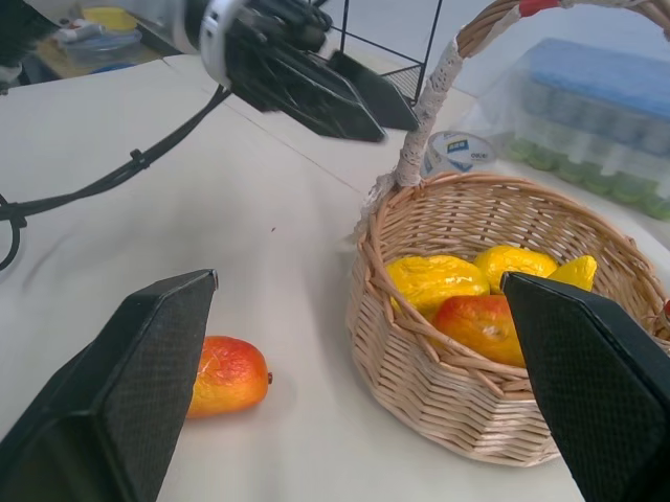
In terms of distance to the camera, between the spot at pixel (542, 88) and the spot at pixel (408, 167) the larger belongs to the spot at pixel (542, 88).
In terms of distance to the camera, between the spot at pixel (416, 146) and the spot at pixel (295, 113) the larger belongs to the spot at pixel (416, 146).
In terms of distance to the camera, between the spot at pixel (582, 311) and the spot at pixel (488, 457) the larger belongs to the spot at pixel (488, 457).
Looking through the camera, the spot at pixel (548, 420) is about 8.0 centimeters away.
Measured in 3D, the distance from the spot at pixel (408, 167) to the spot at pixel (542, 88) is 35.6 centimeters.
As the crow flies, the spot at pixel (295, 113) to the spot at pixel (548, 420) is 15.3 centimeters.
